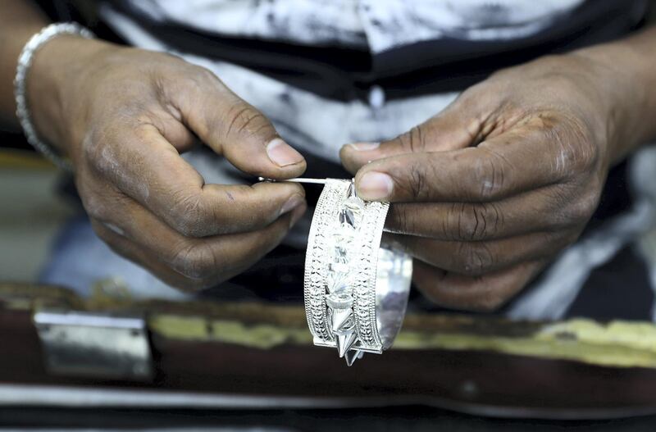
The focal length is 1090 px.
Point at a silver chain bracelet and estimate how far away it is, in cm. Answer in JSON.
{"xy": [22, 84], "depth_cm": 45.5}
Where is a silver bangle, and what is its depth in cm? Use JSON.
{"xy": [353, 275], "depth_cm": 35.6}
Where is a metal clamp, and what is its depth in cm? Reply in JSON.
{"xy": [94, 345], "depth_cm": 46.0}
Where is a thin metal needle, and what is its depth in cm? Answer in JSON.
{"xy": [297, 180], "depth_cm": 37.7}
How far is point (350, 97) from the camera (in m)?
0.44
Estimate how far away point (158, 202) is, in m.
0.37
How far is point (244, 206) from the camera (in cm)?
36.6
